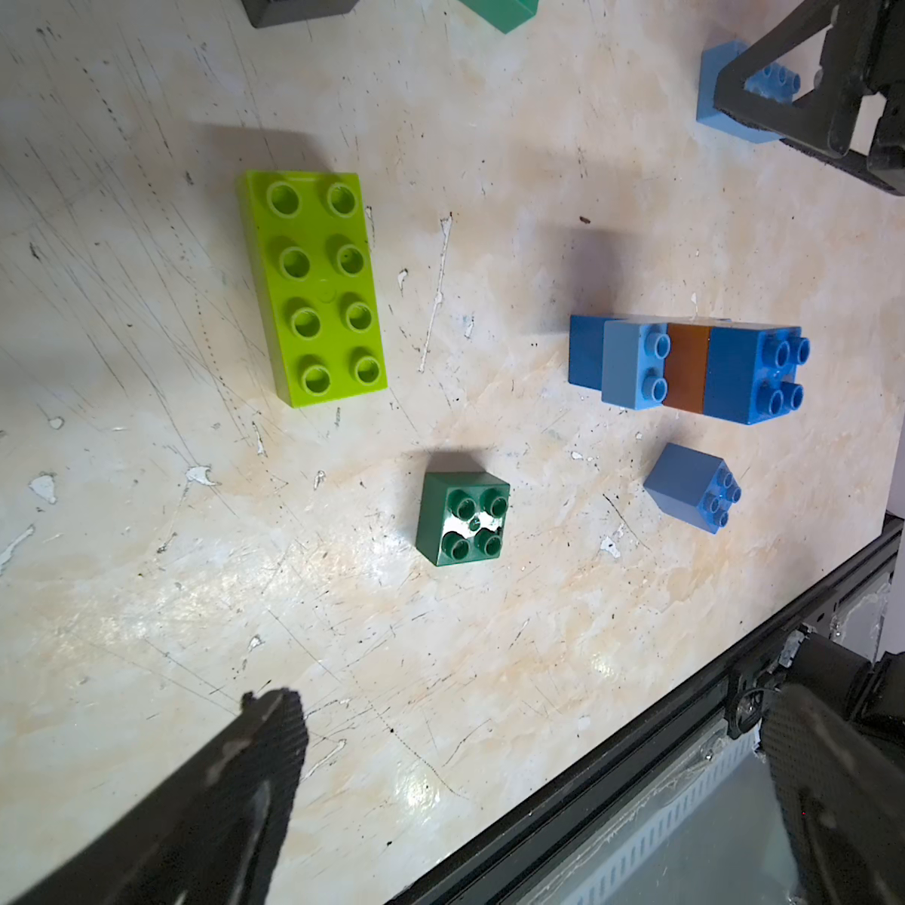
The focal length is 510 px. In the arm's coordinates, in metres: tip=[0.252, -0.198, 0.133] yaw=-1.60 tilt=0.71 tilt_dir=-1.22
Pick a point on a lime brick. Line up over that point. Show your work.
Lime brick: pixel (305, 224)
Going straight down, the gripper lands at: (325, 517)
Gap right in the image ≈ -0.004 m
Gap up in the image ≈ 0.094 m
Image right, in the arm's axes = (cos(yaw), sin(yaw)) = (cos(-1.60), sin(-1.60)) = (-0.029, -1.000)
Image up, in the arm's axes = (-sin(yaw), cos(yaw)) = (1.000, -0.029)
Move = gap right · image right + gap up · image up = -0.004 · (-0.029, -1.000) + 0.094 · (1.000, -0.029) = (0.094, 0.001) m
Goal = tip + move = (0.252, -0.198) + (0.094, 0.001) = (0.346, -0.197) m
Distance to move = √(0.094² + 0.001²) = 0.094 m
Lined up before moving (within 0.02 m)? 0.094 ≥ 0.02, so no
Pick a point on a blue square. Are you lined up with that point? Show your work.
Blue square: pixel (691, 485)
Going straight down, the gripper lands at: (325, 517)
Gap right in the image ≈ 0.194 m
Gap up in the image ≈ -0.020 m, after correcting for the viewing angle (in raw pixels, the point is above the landing spot)
Image right, in the arm's axes = (cos(yaw), sin(yaw)) = (cos(-1.60), sin(-1.60)) = (-0.029, -1.000)
Image up, in the arm's axes = (-sin(yaw), cos(yaw)) = (1.000, -0.029)
Move = gap right · image right + gap up · image up = 0.194 · (-0.029, -1.000) + (-0.020) · (1.000, -0.029) = (-0.026, -0.193) m
Goal = tip + move = (0.252, -0.198) + (-0.026, -0.193) = (0.226, -0.391) m
Distance to move = √((-0.026)² + (-0.193)²) = 0.195 m
Lined up (within 0.02 m)? 0.195 ≥ 0.02, so no
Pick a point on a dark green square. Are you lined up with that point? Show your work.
Dark green square: pixel (460, 495)
Going straight down, the gripper lands at: (325, 517)
Gap right in the image ≈ 0.046 m
Gap up in the image ≈ 0.004 m
Image right, in the arm's axes = (cos(yaw), sin(yaw)) = (cos(-1.60), sin(-1.60)) = (-0.029, -1.000)
Image up, in the arm's axes = (-sin(yaw), cos(yaw)) = (1.000, -0.029)
Move = gap right · image right + gap up · image up = 0.046 · (-0.029, -1.000) + 0.004 · (1.000, -0.029) = (0.003, -0.046) m
Goal = tip + move = (0.252, -0.198) + (0.003, -0.046) = (0.255, -0.244) m
Distance to move = √(0.003² + (-0.046)²) = 0.046 m
Lined up (within 0.02 m)? 0.046 ≥ 0.02, so no
